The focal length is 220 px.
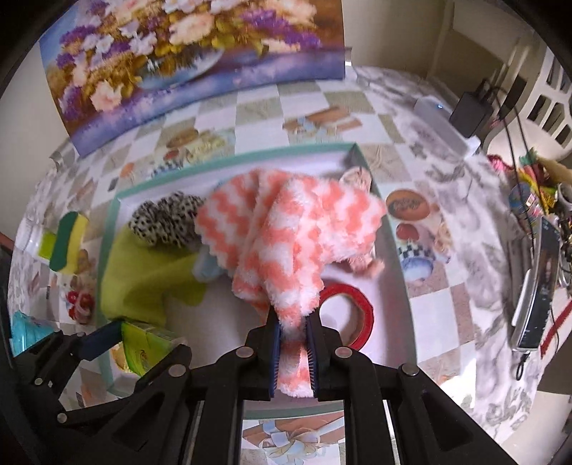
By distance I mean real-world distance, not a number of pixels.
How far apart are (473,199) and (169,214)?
0.35m

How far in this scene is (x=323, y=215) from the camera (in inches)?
4.54

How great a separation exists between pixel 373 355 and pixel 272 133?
0.27 m

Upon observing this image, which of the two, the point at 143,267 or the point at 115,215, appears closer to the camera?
the point at 143,267

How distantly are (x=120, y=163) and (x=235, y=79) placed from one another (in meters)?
0.24

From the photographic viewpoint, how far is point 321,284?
10.9 cm

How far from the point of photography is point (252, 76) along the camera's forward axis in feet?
0.90

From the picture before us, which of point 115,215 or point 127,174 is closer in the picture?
point 115,215

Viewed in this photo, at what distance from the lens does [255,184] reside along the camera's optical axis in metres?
0.14

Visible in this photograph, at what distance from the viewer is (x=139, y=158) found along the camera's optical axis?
0.26m

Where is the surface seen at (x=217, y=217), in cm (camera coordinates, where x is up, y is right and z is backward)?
(2.4, -5.1, -14.7)

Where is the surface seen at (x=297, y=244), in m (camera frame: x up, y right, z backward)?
(0.004, 0.004, -0.104)

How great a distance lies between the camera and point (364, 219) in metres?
0.12

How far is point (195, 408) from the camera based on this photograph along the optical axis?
61 mm

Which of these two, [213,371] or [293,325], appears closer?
[213,371]

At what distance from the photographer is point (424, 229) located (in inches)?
7.66

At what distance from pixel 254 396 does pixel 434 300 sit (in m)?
0.18
